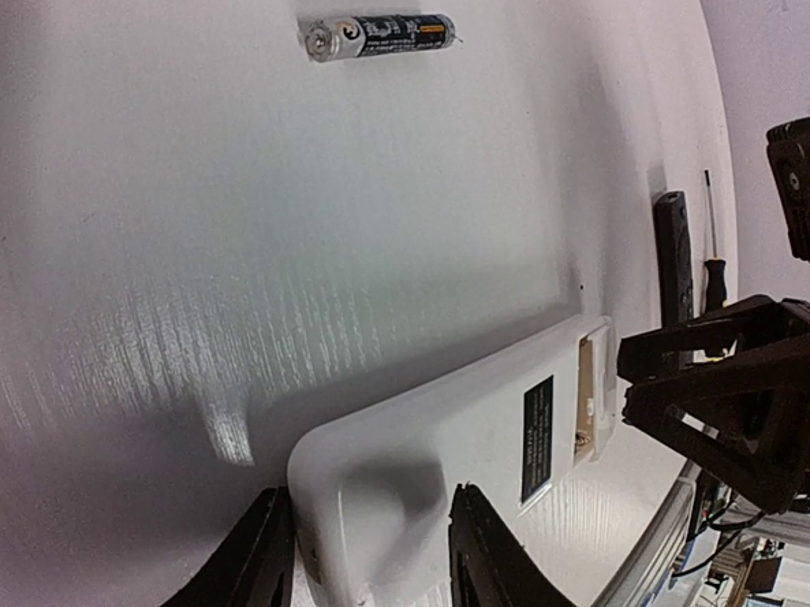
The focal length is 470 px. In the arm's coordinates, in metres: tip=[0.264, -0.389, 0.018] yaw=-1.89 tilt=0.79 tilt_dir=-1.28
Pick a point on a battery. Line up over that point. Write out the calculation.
Battery: at (338, 38)
Spot straight below the gripper: (369, 511)
Error right in the picture ~ -0.004 m
Error up in the picture ~ 0.103 m
Picture right, in the arm's axes = (cos(yaw), sin(yaw)) = (cos(-1.89), sin(-1.89)) = (-0.314, -0.949)
Picture up, in the arm's axes = (-sin(yaw), cos(yaw)) = (0.949, -0.314)
Move = error right * picture right + error up * picture up = -0.004 * (-0.314, -0.949) + 0.103 * (0.949, -0.314) = (0.099, -0.029) m
Goal = tip + move = (0.264, -0.389) + (0.099, -0.029) = (0.363, -0.418) m
Distance to move = sqrt(0.099**2 + (-0.029)**2) = 0.103 m
Already lined up (within 0.02 m)? 0.103 >= 0.02, so no
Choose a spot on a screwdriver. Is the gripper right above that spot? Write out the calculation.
Screwdriver: at (715, 293)
Spot straight below the gripper: (369, 511)
Error right in the picture ~ 0.354 m
Error up in the picture ~ 0.029 m
Picture right, in the arm's axes = (cos(yaw), sin(yaw)) = (cos(-1.89), sin(-1.89)) = (-0.314, -0.949)
Picture up, in the arm's axes = (-sin(yaw), cos(yaw)) = (0.949, -0.314)
Move = error right * picture right + error up * picture up = 0.354 * (-0.314, -0.949) + 0.029 * (0.949, -0.314) = (-0.084, -0.345) m
Goal = tip + move = (0.264, -0.389) + (-0.084, -0.345) = (0.180, -0.734) m
Distance to move = sqrt((-0.084)**2 + (-0.345)**2) = 0.355 m
Lined up (within 0.02 m)? 0.355 >= 0.02, so no
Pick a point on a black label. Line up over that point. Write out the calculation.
Black label: at (538, 398)
Spot straight below the gripper: (369, 511)
Error right in the picture ~ 0.057 m
Error up in the picture ~ 0.016 m
Picture right, in the arm's axes = (cos(yaw), sin(yaw)) = (cos(-1.89), sin(-1.89)) = (-0.314, -0.949)
Picture up, in the arm's axes = (-sin(yaw), cos(yaw)) = (0.949, -0.314)
Move = error right * picture right + error up * picture up = 0.057 * (-0.314, -0.949) + 0.016 * (0.949, -0.314) = (-0.003, -0.059) m
Goal = tip + move = (0.264, -0.389) + (-0.003, -0.059) = (0.261, -0.448) m
Distance to move = sqrt((-0.003)**2 + (-0.059)**2) = 0.059 m
Already lined up (within 0.02 m)? 0.059 >= 0.02, so no
